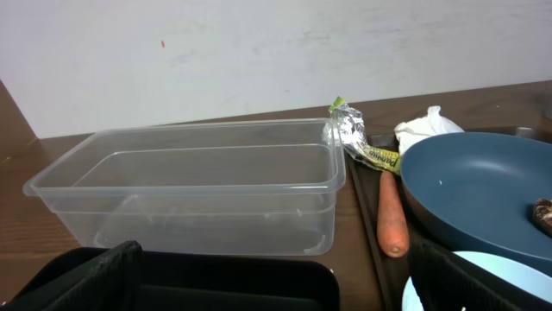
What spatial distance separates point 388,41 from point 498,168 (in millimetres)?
318

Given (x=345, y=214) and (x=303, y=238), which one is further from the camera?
(x=345, y=214)

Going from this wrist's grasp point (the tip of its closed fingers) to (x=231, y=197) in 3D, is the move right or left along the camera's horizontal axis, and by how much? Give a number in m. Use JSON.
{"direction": "left", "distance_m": 0.039}

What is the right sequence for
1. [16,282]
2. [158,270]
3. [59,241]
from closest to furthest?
[158,270] → [16,282] → [59,241]

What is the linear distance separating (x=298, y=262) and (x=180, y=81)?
47.3 centimetres

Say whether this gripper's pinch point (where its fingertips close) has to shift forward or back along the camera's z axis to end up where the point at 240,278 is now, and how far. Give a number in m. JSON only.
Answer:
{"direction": "forward", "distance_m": 0.153}

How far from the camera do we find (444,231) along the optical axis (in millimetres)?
247

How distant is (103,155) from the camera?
0.368 metres

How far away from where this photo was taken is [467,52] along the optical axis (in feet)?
1.840

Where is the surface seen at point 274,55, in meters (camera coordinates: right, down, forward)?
(-0.007, -0.198, 0.554)

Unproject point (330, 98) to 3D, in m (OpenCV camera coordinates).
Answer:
(0.113, -0.123, 0.605)

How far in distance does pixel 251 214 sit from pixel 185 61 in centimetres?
41.6

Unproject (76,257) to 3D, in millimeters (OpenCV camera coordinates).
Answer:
(-195, 98, 268)

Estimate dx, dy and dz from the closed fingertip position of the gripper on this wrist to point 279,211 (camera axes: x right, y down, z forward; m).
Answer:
(0.002, 0.015, 0.154)

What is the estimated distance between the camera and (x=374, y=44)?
0.549m

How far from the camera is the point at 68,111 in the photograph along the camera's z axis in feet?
1.973

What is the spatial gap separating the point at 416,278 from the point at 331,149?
20.2cm

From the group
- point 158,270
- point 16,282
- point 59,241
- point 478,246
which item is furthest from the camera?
point 59,241

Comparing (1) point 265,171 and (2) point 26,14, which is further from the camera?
(2) point 26,14

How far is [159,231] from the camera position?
28.4cm

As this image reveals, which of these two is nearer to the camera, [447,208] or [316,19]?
[447,208]

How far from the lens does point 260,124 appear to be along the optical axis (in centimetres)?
34.1

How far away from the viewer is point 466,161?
1.173 ft

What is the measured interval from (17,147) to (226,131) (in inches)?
21.24

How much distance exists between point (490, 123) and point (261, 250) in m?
0.447

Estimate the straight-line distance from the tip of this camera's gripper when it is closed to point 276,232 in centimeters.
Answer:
17.6

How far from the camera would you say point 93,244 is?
0.312m
